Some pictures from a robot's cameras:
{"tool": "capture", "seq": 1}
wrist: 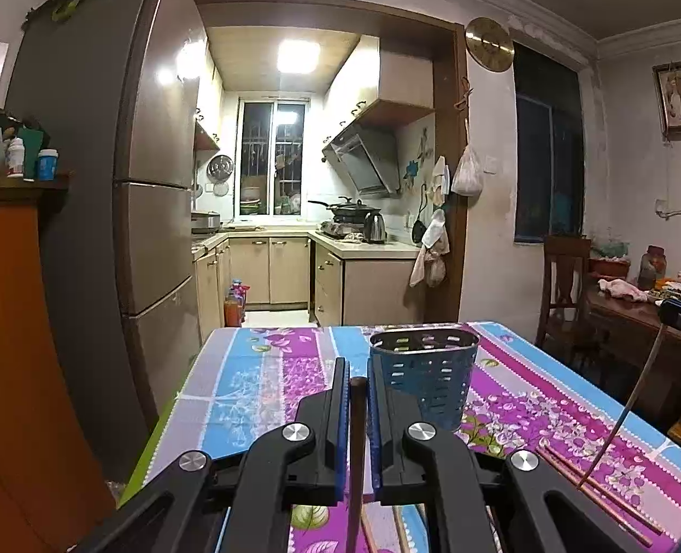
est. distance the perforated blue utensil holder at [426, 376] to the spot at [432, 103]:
1.85 metres
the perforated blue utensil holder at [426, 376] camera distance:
0.40 metres
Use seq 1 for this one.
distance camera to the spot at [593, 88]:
1.71 metres
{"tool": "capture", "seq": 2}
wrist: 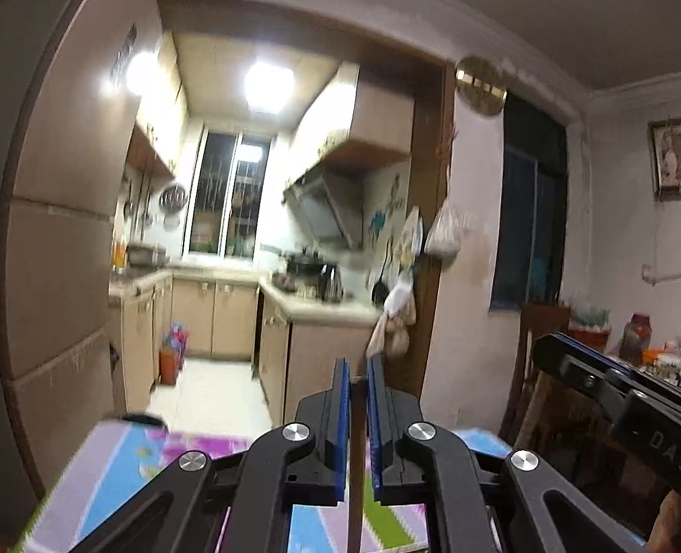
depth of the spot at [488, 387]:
1.66 metres
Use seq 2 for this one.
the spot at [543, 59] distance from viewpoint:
1.56 metres
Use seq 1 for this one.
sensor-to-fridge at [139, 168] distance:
0.75 metres
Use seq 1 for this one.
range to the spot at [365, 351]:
0.71 metres
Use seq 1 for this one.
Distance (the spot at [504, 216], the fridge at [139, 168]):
1.74 metres
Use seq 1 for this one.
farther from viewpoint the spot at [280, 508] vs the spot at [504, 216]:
The spot at [504, 216]
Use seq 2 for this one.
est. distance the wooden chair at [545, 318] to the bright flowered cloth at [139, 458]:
2.00 metres
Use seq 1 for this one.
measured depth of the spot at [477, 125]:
1.56 metres
